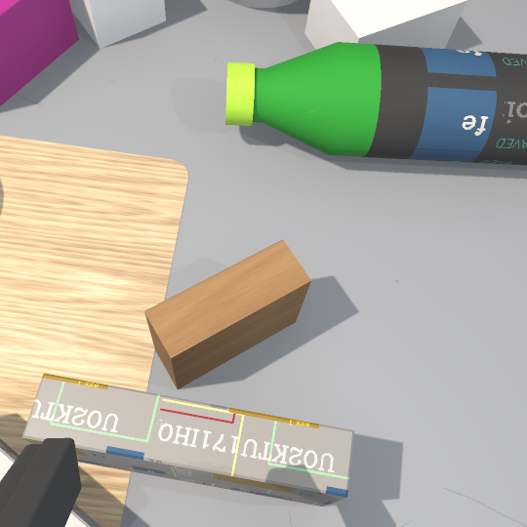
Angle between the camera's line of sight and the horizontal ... 65°
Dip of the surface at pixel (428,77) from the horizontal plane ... 13°
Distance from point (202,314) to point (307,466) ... 67 mm
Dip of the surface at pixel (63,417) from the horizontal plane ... 0°
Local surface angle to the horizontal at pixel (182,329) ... 0°
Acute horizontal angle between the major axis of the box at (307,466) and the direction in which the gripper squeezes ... 11°
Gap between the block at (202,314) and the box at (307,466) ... 14 mm
